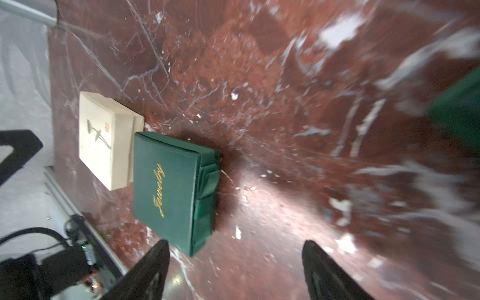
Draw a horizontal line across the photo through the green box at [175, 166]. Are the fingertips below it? yes
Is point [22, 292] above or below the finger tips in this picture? below
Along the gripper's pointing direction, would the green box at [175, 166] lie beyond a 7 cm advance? no
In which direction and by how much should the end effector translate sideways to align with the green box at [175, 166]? 4.8 cm left
